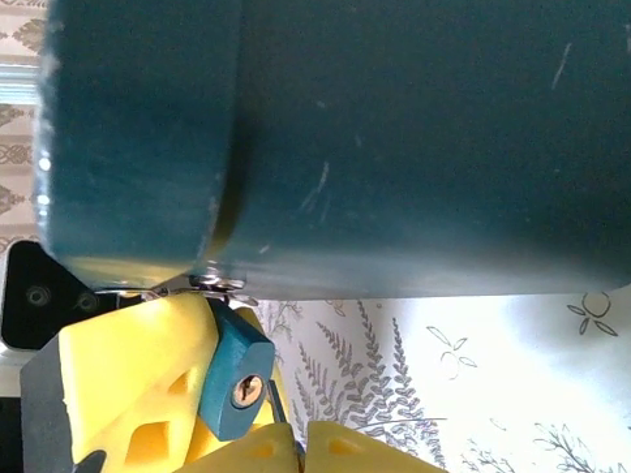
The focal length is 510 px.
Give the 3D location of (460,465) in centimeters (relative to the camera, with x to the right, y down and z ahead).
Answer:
(4.1, 6.4, 14.2)

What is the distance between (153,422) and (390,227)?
0.252 ft

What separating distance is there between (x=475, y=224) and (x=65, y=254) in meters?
0.053

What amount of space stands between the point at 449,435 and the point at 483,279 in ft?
0.264

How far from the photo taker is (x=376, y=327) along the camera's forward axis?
18.2 centimetres

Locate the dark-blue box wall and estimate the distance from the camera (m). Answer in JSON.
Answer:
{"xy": [420, 112], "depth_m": 0.065}

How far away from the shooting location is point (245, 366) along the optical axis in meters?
0.107

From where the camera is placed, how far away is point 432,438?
0.503 ft

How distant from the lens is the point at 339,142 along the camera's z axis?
0.200 feet

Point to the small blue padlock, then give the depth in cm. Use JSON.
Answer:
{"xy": [234, 378], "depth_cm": 10.6}

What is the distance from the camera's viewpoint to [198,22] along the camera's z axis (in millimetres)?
53

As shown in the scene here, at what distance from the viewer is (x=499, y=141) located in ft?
0.228

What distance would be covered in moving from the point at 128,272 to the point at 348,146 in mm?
36

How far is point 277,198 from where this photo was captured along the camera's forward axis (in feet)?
0.200

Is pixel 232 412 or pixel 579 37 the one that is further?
pixel 232 412

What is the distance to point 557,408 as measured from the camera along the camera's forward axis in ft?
0.359

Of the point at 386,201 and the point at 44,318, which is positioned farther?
the point at 44,318

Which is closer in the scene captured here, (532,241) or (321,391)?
(532,241)

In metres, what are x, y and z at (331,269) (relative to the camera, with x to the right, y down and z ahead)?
(0.002, 0.005, 0.075)

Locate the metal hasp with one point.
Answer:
(214, 283)
